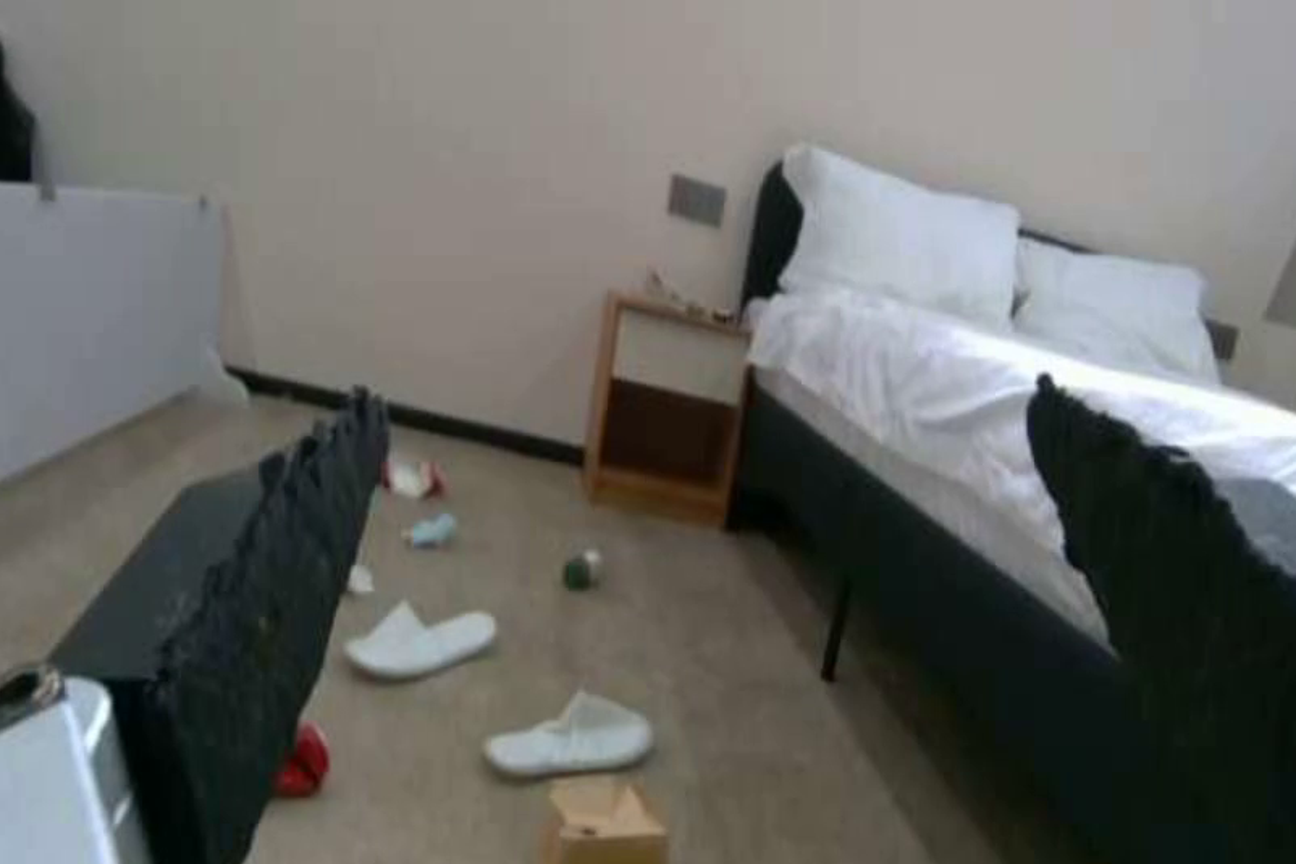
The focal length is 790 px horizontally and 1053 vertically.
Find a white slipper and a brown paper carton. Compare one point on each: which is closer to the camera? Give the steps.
White slipper: at (595, 735), depth: about 114.5 cm
Brown paper carton: at (606, 845), depth: about 86.5 cm
Depths: 86.5 < 114.5
Answer: brown paper carton
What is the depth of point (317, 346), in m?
2.36
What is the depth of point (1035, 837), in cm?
122.3
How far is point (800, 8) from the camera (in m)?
2.40
